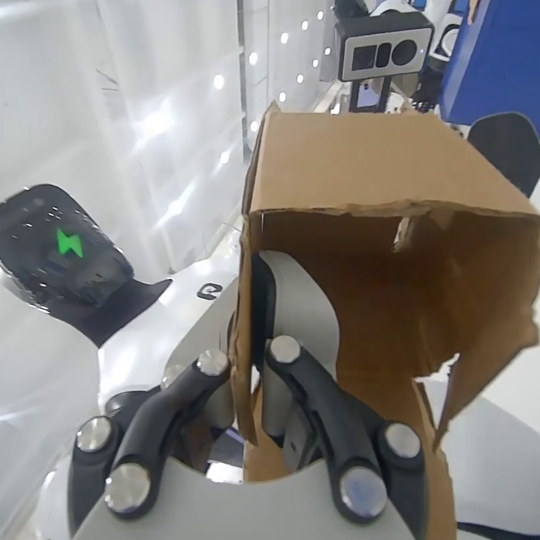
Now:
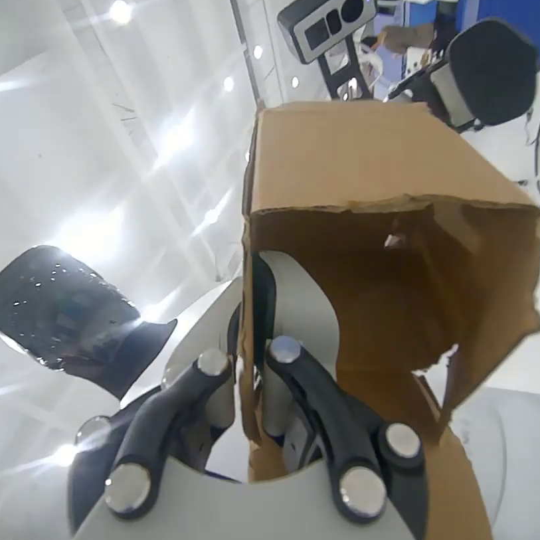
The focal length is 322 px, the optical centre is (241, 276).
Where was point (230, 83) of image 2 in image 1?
[220, 81]
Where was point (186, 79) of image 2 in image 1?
[178, 66]
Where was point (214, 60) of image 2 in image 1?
[208, 56]
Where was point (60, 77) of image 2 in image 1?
[48, 28]
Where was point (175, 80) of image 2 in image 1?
[166, 64]
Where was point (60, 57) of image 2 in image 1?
[53, 8]
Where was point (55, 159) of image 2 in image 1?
[24, 111]
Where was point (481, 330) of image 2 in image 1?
on the gripper
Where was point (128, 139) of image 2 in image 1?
[106, 110]
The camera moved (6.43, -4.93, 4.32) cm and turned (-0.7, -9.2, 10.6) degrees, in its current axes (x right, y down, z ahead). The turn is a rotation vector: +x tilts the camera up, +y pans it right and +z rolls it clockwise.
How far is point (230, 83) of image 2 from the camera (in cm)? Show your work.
In image 1: (220, 81)
Lens distortion: small
Corrected for the turn = (220, 81) rotated by (0.7, 9.2, -10.6) degrees = (236, 79)
Shift in x = 236 - 230 = 6 px, too small to triangulate
Estimated depth: about 531.1 cm
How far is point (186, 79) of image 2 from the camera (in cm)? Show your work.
In image 1: (178, 66)
Lens distortion: too large to triangulate
Estimated depth: about 466.5 cm
